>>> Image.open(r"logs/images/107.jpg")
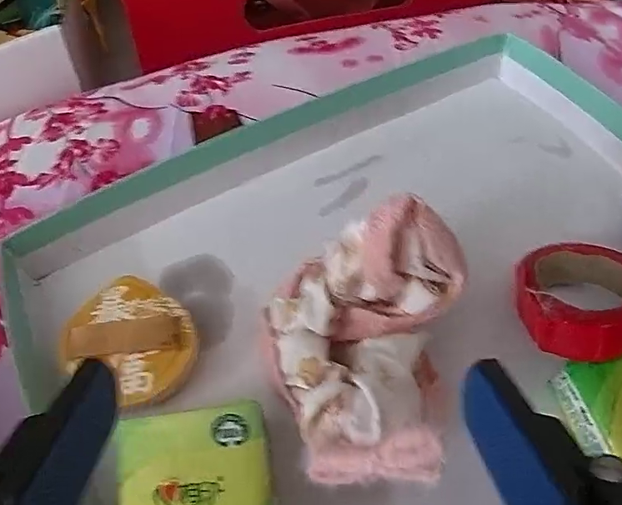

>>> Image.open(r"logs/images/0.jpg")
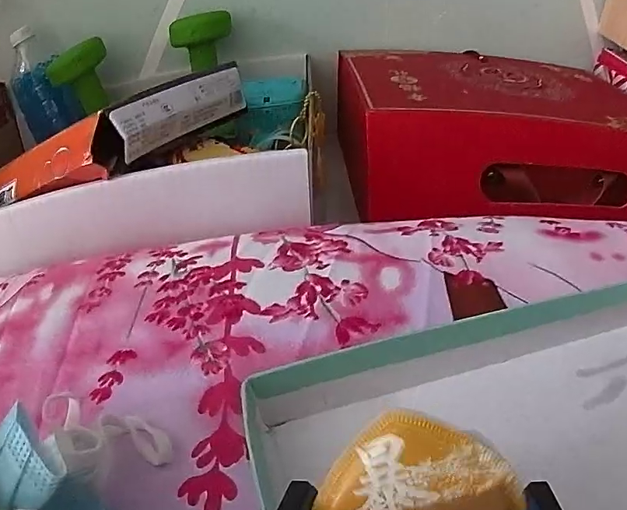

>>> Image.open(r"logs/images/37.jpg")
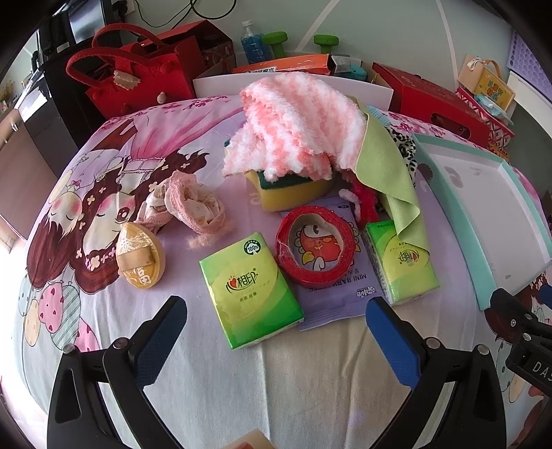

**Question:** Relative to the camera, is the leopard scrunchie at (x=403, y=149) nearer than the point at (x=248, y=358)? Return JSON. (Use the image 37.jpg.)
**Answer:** {"result": false}

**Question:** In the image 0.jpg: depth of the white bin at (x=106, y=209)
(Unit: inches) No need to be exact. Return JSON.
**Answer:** {"result_in": 12}

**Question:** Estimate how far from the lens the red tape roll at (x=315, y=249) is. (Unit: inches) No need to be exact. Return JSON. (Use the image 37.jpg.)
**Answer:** {"result_in": 6}

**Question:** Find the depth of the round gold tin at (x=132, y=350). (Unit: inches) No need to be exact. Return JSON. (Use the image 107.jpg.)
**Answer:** {"result_in": 7}

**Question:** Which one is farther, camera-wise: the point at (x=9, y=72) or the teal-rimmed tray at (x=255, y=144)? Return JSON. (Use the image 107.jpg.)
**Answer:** {"result": "point at (x=9, y=72)"}

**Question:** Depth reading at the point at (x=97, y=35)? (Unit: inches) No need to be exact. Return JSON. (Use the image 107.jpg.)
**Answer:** {"result_in": 16}

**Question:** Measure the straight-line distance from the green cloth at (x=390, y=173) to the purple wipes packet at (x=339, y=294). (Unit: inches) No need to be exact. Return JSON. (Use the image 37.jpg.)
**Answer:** {"result_in": 3}

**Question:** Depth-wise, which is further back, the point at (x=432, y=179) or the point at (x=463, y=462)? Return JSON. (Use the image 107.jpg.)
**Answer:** {"result": "point at (x=432, y=179)"}

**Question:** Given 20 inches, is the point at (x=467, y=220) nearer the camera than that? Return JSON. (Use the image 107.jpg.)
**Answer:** {"result": true}

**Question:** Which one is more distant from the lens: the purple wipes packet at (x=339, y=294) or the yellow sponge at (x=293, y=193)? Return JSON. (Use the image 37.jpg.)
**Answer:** {"result": "yellow sponge"}

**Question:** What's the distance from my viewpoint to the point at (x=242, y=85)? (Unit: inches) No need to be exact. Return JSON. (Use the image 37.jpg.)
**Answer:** {"result_in": 13}

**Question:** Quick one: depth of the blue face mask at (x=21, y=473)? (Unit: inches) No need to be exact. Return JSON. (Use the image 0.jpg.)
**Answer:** {"result_in": 5}

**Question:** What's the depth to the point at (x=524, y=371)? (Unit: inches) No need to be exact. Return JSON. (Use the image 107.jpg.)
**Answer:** {"result_in": 7}

